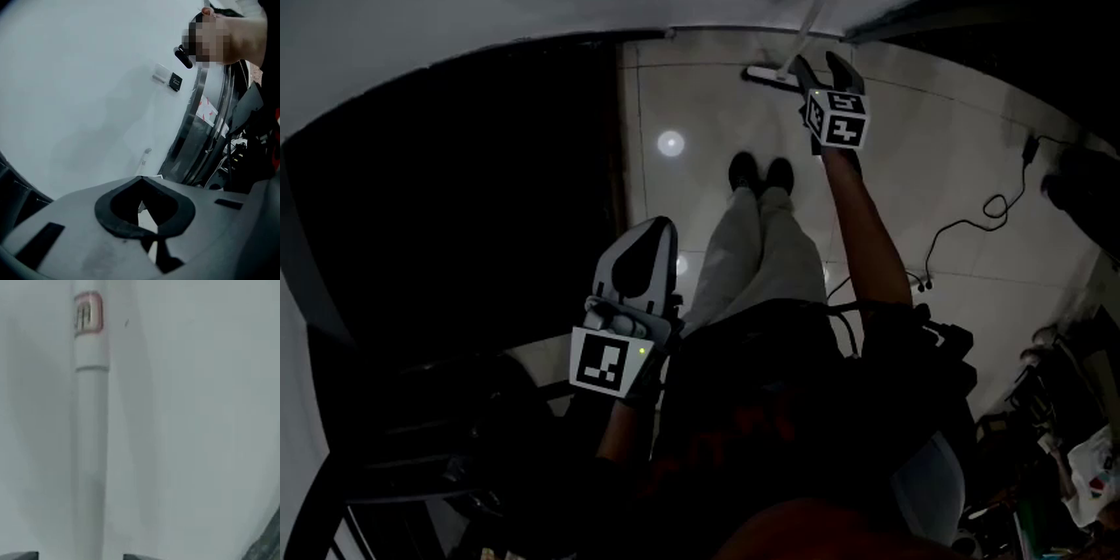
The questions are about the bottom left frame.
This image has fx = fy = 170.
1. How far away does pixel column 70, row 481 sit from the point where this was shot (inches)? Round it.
Roughly 7 inches.
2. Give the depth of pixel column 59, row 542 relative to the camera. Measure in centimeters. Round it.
Roughly 19 centimeters.
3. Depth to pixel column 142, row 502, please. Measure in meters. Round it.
Roughly 0.18 meters.
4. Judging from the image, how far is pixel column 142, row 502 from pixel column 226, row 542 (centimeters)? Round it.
Roughly 13 centimeters.
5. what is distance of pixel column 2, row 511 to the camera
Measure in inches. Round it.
Roughly 7 inches.
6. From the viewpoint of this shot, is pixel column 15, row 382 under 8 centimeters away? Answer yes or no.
No.
